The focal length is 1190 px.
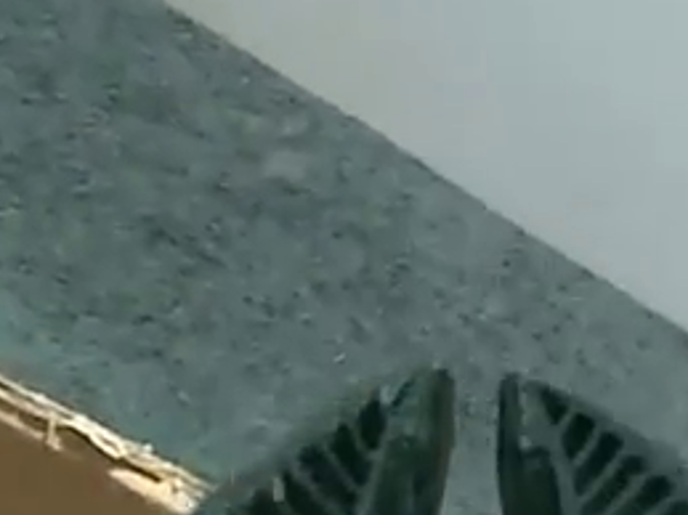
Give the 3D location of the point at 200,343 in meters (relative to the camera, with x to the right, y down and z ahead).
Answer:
(-0.026, 0.016, 0.232)

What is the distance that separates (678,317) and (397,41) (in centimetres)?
9.9

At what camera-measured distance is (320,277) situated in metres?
0.257

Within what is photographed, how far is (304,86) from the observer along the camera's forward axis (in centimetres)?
30.2

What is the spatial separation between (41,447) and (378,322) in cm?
10.5

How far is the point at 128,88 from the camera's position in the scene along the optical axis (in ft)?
0.900

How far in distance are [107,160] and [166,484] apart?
0.110m

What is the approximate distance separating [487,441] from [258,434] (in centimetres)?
4.8

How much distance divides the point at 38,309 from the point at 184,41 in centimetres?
9.5

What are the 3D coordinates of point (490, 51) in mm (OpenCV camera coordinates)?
(34, -49, 279)

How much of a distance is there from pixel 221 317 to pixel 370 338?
0.031 metres

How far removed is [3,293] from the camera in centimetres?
22.3

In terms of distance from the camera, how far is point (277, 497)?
106 millimetres

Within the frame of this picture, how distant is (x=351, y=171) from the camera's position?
0.286 meters

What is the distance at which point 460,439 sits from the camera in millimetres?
240

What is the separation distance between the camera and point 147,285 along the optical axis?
0.237 meters

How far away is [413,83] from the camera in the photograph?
0.290 m

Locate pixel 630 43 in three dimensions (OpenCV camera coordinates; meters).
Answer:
(0.065, -0.049, 0.265)
